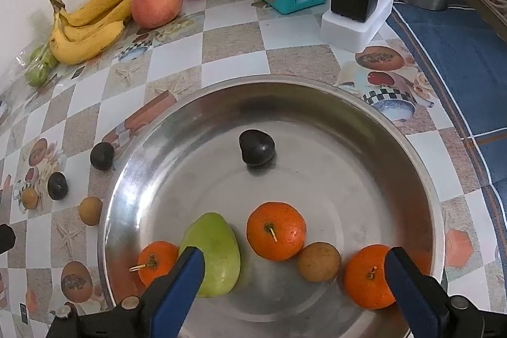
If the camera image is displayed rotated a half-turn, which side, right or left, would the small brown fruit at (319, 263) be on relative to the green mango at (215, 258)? Left.
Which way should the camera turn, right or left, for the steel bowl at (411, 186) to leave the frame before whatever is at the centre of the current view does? Left.
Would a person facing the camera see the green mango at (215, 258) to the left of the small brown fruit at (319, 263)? No.
